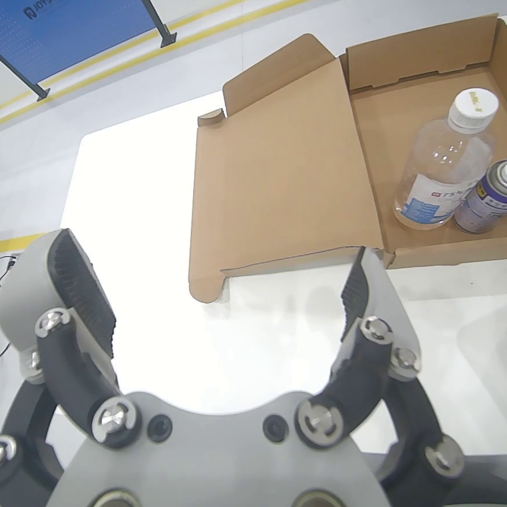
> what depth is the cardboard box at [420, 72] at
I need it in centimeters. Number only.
40.0
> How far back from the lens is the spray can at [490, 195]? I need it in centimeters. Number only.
25.3
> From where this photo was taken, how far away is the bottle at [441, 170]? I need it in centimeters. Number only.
23.6
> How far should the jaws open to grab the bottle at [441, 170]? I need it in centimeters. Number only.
6.2
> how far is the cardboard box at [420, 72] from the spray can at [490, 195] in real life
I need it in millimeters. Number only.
257
